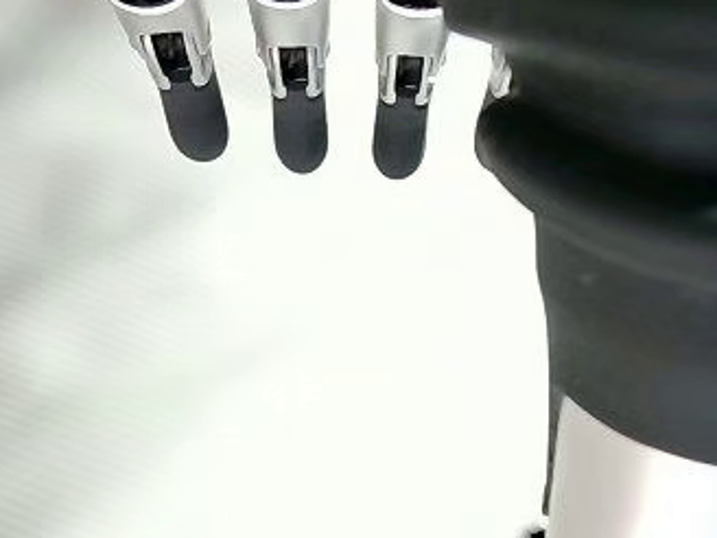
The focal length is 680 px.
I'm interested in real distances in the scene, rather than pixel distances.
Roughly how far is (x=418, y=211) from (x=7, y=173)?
20.2cm

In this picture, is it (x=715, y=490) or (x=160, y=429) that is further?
(x=160, y=429)

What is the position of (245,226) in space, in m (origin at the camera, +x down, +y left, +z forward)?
(-0.019, 0.051, 0.314)

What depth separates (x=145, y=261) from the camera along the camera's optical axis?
0.300m

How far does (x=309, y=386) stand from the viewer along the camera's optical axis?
0.329 m

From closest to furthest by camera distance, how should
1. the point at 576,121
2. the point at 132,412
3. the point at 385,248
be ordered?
the point at 576,121 → the point at 132,412 → the point at 385,248

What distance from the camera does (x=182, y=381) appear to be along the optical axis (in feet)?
0.966

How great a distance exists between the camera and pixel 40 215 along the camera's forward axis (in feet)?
1.006

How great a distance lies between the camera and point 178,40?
0.476ft

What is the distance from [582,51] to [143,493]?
0.272 metres

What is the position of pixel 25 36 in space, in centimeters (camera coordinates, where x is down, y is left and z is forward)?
(-12.4, 17.8, 37.4)

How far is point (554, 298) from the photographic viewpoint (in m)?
0.079

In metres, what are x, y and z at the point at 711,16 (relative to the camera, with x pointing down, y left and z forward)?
(-0.018, -0.025, 0.052)

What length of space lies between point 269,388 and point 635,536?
0.248m

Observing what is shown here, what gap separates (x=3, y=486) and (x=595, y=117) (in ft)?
0.918

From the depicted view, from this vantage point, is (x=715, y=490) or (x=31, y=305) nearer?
(x=715, y=490)

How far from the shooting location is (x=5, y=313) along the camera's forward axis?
11.54 inches

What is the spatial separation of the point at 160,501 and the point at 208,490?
0.022 metres

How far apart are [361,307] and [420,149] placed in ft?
0.569

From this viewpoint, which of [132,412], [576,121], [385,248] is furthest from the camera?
[385,248]

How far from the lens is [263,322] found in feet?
1.031

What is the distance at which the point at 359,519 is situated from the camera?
1.180ft

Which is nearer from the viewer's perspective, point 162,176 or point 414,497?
point 162,176
